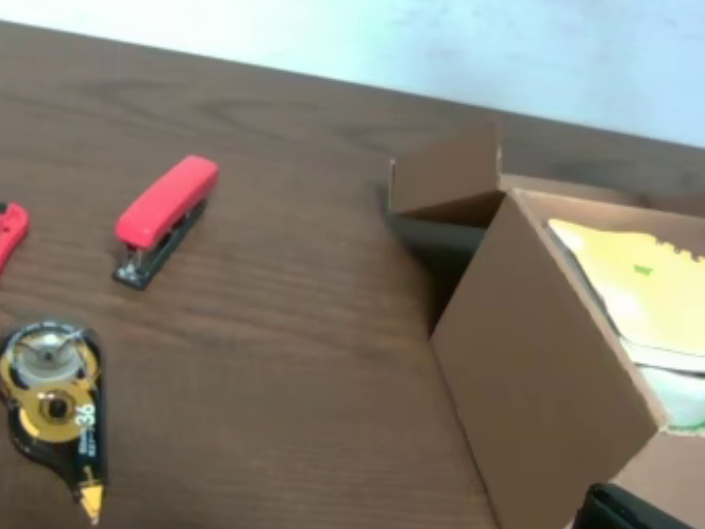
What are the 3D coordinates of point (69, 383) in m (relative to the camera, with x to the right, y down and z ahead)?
(-0.117, 0.049, 0.264)

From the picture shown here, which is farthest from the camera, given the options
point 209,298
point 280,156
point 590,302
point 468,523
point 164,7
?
point 164,7

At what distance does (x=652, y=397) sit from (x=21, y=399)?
0.751 ft

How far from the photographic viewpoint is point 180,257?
0.368 metres

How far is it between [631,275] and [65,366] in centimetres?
24.5

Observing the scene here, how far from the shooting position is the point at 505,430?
11.81 inches

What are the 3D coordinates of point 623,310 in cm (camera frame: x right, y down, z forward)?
(10.5, 1.9, 28.0)

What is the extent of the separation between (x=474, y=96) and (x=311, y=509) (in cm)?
49.2

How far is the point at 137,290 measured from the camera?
336 mm

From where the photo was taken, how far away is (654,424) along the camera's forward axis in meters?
0.223

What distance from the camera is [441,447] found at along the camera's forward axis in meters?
0.321

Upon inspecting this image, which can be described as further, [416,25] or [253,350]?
[416,25]

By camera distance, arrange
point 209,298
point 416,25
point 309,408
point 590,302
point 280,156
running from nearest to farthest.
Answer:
point 590,302
point 309,408
point 209,298
point 280,156
point 416,25

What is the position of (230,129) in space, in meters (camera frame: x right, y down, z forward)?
(-0.092, -0.101, 0.496)

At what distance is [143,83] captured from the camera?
515mm

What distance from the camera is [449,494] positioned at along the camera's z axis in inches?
11.85

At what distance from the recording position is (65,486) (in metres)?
0.243

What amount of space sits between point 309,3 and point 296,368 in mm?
370

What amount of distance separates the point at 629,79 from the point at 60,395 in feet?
2.032

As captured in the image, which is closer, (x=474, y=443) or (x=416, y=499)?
(x=416, y=499)

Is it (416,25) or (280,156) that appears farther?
(416,25)

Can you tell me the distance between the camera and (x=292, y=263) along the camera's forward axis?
0.394 metres

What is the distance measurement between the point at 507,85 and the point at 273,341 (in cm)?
43.1
